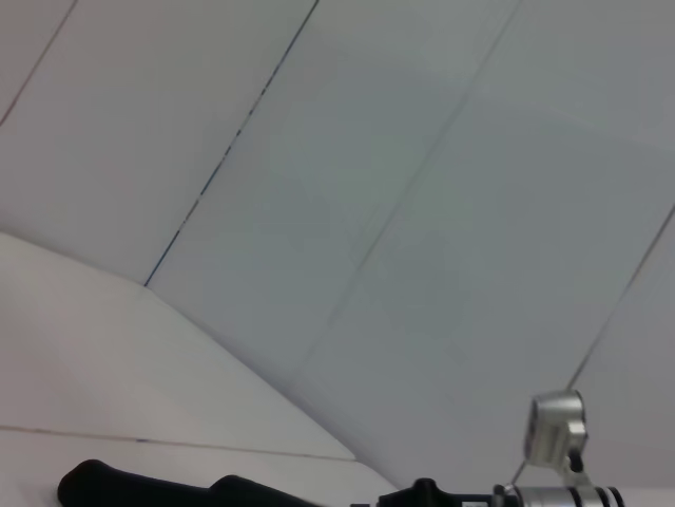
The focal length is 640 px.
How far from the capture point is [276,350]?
3.674 ft

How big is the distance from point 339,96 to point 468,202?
0.35 m

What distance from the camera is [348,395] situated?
104.1cm

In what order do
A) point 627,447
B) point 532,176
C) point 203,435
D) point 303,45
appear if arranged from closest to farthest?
point 203,435, point 627,447, point 532,176, point 303,45

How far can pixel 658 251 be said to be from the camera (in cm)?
90.9

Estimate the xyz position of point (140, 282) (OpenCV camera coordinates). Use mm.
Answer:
(-367, 49, 1253)

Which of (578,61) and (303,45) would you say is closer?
(578,61)

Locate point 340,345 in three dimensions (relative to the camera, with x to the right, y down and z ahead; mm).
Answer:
(17, 148, 1073)

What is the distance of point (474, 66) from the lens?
3.686ft

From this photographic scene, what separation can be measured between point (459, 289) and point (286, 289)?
1.021ft

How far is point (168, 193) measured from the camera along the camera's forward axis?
1230mm

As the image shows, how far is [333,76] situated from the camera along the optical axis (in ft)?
4.08

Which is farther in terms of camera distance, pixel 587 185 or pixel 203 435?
pixel 587 185

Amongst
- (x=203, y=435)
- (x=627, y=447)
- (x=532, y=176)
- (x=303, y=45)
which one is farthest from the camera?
(x=303, y=45)

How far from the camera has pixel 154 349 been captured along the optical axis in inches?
34.79

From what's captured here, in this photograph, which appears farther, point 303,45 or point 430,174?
point 303,45

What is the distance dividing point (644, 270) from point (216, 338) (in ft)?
2.33

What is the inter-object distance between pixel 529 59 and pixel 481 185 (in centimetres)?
23.1

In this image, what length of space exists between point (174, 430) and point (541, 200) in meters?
0.65

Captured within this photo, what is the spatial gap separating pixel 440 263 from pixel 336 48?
0.50 m

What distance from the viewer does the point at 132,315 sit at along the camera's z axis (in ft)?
3.25

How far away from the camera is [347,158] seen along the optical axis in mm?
1176

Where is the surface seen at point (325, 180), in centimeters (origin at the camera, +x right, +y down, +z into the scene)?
(-0.8, -14.2, 118.2)
